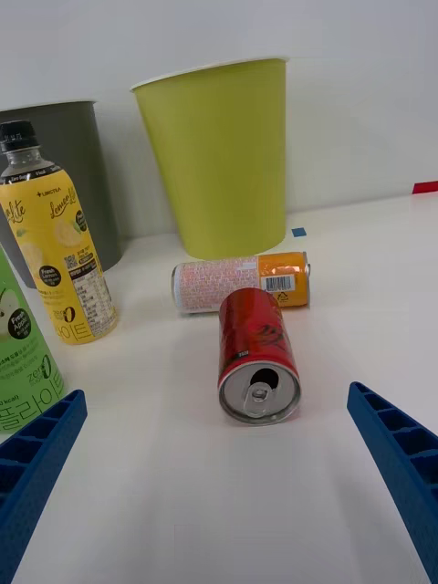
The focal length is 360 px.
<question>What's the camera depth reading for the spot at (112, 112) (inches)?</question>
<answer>22.2 inches</answer>
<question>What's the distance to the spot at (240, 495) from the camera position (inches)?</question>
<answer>7.7 inches</answer>
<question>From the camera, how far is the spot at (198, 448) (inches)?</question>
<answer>9.0 inches</answer>
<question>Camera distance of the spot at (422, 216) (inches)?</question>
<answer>20.6 inches</answer>
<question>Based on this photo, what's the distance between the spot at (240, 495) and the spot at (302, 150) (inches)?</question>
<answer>21.5 inches</answer>
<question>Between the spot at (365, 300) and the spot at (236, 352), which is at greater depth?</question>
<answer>the spot at (365, 300)</answer>
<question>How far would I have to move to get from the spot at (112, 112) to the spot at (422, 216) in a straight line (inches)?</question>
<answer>19.8 inches</answer>
